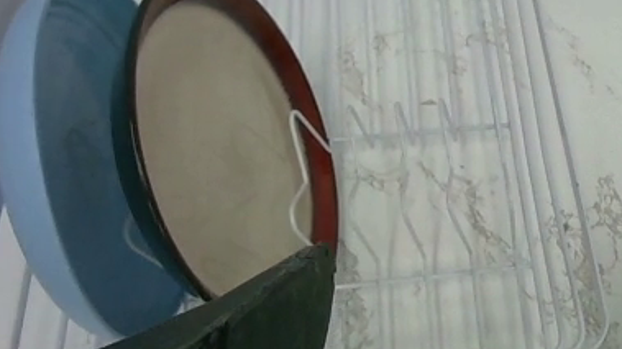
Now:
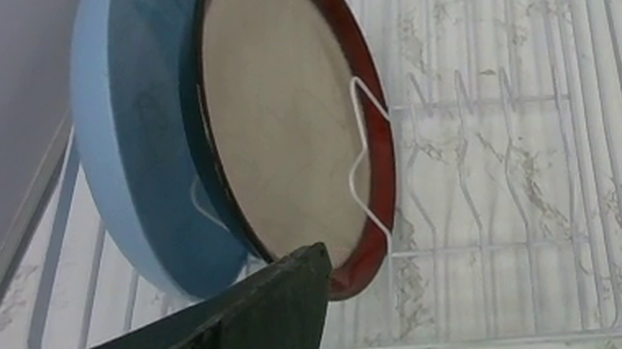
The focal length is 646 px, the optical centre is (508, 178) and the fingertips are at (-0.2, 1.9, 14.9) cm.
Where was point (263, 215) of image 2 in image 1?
[200, 252]
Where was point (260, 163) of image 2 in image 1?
[196, 198]
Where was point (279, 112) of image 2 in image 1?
[217, 146]
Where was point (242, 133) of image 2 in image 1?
[177, 169]
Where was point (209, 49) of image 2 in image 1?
[142, 85]
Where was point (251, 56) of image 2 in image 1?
[187, 92]
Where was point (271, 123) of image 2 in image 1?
[208, 158]
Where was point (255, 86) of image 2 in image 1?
[191, 121]
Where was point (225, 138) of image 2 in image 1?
[160, 174]
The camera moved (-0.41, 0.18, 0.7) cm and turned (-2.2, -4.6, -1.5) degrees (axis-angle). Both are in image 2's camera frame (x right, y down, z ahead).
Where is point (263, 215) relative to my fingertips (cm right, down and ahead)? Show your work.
Match in image 1: (200, 252)
Lens distortion: small
Without the rotation = (200, 252) rotated by (2.2, 4.6, 1.5) degrees = (261, 218)
Parallax in y = 218 − 215 = 3 px, too small to triangulate
Estimated depth ≈ 30.7 cm
Right of the camera = (x − centre x) × depth ÷ focal length = (263 − 508) × 30.7 ÷ 646 = -11.6 cm
Down from the camera = (y − centre y) × depth ÷ focal length = (215 − 178) × 30.7 ÷ 646 = 1.8 cm
From the fingertips = (right, down, depth) − fingertips = (-11.6, 1.8, 30.7) − (-0.2, 1.9, 14.9) = (-11.4, -0.1, 15.8) cm
Is that point where the fingertips would close? no
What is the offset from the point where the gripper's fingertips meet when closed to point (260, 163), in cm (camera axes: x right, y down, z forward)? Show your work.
Match in image 1: (196, 198)
Lens distortion: small
Without the rotation = (196, 198) rotated by (2.2, 4.6, 1.5) degrees = (258, 166)
Parallax in y = 166 − 163 = 3 px, too small to triangulate
Estimated depth ≈ 31.4 cm
Right of the camera = (x − centre x) × depth ÷ focal length = (260 − 508) × 31.4 ÷ 646 = -12.1 cm
Down from the camera = (y − centre y) × depth ÷ focal length = (163 − 178) × 31.4 ÷ 646 = -0.7 cm
From the fingertips = (right, down, depth) − fingertips = (-12.1, -0.7, 31.4) − (-0.2, 1.9, 14.9) = (-11.9, -2.6, 16.5) cm
Is that point where the fingertips would close? no
